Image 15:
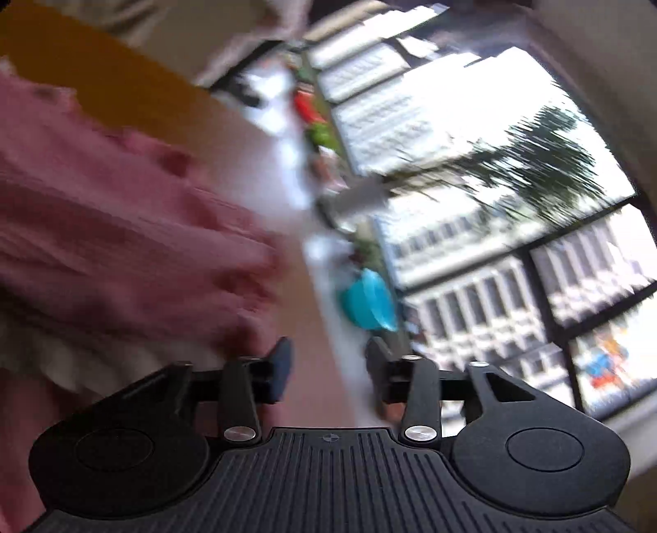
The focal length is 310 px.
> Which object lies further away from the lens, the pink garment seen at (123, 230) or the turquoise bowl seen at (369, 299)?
The turquoise bowl
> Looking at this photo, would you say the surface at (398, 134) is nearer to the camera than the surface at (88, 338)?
No
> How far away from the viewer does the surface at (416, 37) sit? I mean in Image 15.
About 6.7 feet
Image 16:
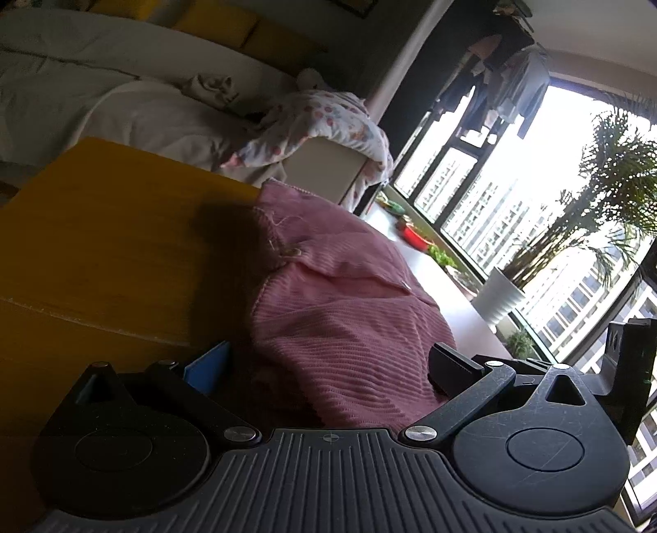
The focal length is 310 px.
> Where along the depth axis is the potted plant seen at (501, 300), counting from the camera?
About 5.8 feet
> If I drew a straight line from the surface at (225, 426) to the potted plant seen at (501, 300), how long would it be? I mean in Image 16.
About 6.8 feet
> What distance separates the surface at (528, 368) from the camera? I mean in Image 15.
About 5.4 feet
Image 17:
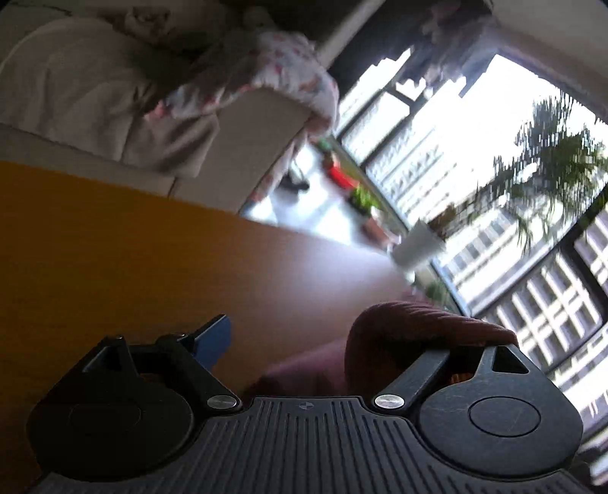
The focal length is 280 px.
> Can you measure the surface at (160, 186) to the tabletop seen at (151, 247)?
About 2.0 feet
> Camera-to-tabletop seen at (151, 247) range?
About 0.5 feet
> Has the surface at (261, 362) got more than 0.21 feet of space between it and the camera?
Yes
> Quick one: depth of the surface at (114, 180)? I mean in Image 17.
About 2.0 feet
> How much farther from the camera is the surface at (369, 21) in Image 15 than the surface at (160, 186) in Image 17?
6.8 feet
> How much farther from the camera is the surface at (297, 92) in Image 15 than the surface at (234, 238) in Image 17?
7.6 feet
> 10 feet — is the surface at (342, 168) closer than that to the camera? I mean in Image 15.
Yes
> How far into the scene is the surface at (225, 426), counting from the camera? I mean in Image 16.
About 0.2 feet
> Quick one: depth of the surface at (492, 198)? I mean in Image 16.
About 8.2 feet
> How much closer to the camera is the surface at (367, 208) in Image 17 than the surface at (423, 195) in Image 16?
3.4 feet
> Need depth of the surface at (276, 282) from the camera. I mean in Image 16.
About 0.6 feet
